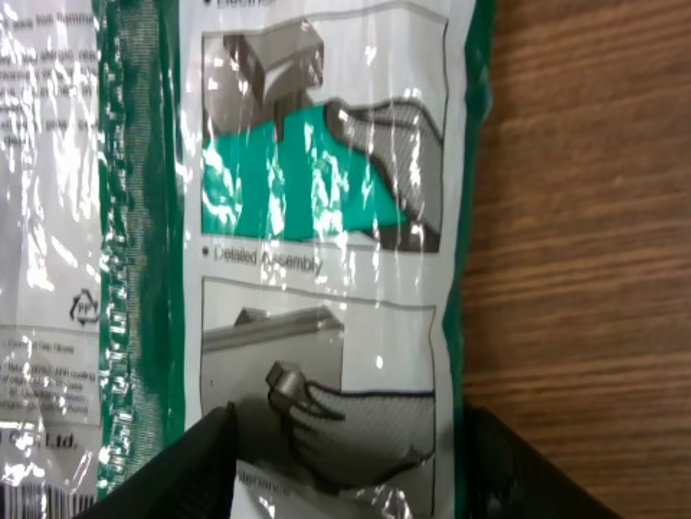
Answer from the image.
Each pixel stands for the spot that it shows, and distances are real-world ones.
Prompt: how far away is the point at (275, 105) from the point at (648, 160)
Tell me briefly.
Response: Straight line: 7.1cm.

Prompt: Let me know the depth of the point at (202, 323). Tell me briefly.
Response: Close to 10.1cm.

Prompt: Could you check if the point at (444, 495) is closer to the camera than 4cm?
Response: No.

Prompt: What is the direct line distance between the point at (195, 129) and the point at (423, 195)? Tell me briefly.
Response: The distance is about 5.1cm.

Prompt: Distance between the point at (444, 495) and the point at (192, 146) please
Tell me briefly.
Response: 8.8cm

Prompt: What depth would a depth sensor at the camera report for the point at (195, 129)? Tell me briefly.
Response: Roughly 9.9cm from the viewpoint.

Prompt: What's the camera's distance to the point at (192, 146)? Tell me briefly.
Response: It's roughly 10.0cm from the lens.

